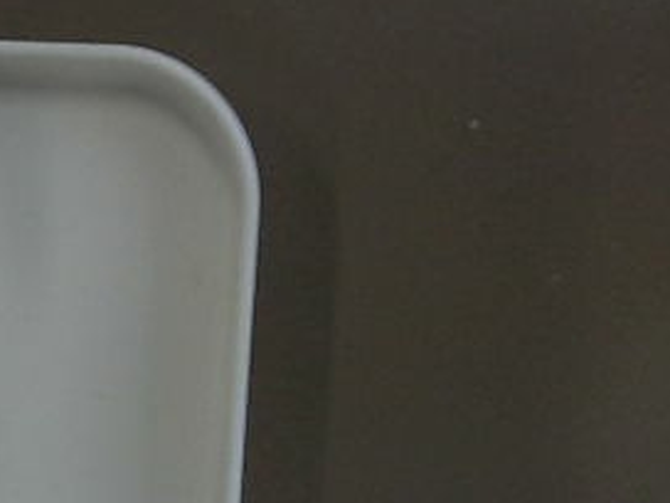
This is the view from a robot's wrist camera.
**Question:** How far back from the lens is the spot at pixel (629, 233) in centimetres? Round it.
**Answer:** roughly 25 cm

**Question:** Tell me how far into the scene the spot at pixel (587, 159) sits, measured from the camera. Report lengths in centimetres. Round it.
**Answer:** roughly 25 cm

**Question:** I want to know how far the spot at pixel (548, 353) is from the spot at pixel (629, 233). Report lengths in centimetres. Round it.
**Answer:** roughly 3 cm

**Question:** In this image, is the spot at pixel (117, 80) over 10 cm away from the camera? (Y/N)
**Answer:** Y

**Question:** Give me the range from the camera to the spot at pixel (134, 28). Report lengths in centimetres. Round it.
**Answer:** roughly 26 cm

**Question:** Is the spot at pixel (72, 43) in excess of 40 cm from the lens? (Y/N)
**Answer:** N

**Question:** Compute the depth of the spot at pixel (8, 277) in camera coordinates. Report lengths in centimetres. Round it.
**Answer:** roughly 27 cm

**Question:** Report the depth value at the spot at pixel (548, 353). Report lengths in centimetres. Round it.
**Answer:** roughly 26 cm

